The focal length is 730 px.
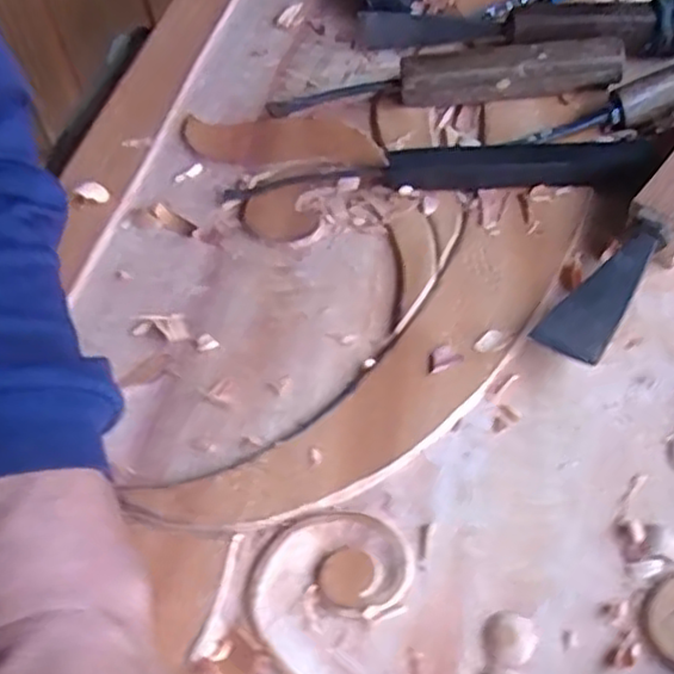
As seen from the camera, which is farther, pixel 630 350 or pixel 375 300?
pixel 375 300

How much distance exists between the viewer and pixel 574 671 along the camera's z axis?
259mm

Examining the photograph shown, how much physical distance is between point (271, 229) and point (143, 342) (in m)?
0.097

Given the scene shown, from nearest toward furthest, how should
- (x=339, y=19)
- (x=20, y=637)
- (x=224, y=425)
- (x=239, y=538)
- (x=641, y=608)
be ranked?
(x=20, y=637)
(x=641, y=608)
(x=239, y=538)
(x=224, y=425)
(x=339, y=19)

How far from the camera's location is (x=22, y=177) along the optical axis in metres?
0.353

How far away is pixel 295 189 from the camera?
449mm

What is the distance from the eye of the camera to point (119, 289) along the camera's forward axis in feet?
1.405

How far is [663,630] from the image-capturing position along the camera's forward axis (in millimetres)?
258

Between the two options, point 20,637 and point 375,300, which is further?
point 375,300

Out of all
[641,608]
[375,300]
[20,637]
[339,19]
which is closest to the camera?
[20,637]

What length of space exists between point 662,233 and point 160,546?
0.284 m

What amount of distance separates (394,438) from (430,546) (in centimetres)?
5.4

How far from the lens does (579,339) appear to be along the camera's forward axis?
0.338 m

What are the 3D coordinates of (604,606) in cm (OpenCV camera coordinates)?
(10.6, 10.8, 27.1)

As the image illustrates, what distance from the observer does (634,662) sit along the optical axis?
25.3 centimetres

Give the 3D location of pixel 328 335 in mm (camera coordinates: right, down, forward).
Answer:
(-3, 1, 385)

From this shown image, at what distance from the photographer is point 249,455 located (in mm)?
344

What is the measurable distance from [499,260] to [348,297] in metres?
0.083

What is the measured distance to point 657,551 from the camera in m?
0.279

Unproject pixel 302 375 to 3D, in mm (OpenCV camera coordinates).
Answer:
(-16, 20, 370)

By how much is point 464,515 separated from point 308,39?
1.252 feet

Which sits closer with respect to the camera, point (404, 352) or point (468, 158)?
point (404, 352)

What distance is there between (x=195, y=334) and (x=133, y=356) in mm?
32
